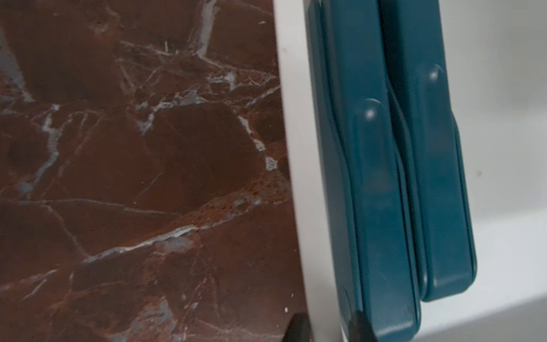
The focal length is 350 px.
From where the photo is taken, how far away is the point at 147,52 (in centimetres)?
15.5

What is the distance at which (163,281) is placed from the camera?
15.7cm

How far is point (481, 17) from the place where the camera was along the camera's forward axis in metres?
0.17

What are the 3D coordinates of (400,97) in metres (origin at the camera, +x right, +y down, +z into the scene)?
(0.053, -0.029, 0.135)

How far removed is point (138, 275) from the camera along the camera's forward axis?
156 mm

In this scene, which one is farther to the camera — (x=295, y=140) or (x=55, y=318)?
(x=55, y=318)

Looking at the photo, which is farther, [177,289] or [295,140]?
[177,289]

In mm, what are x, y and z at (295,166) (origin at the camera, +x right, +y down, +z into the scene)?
(6, -2, 90)

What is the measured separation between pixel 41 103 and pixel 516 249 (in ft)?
0.76

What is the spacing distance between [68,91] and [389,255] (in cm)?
14.2

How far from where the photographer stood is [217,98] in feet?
0.52

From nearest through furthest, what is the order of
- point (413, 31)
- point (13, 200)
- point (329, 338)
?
1. point (329, 338)
2. point (413, 31)
3. point (13, 200)

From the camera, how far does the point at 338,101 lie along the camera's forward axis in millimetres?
132

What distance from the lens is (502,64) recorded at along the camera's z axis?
0.560 ft

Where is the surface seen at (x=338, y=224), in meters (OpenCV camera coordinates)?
(0.026, 0.019, 0.136)

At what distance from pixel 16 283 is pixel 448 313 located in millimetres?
186

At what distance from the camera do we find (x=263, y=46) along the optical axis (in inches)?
6.32

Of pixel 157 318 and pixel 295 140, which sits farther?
pixel 157 318

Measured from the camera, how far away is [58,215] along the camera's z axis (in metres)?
0.15

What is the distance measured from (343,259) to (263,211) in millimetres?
44

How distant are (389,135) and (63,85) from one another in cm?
13.2

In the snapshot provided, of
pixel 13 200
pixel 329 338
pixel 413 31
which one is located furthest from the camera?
pixel 13 200

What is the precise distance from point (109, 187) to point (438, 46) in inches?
5.72
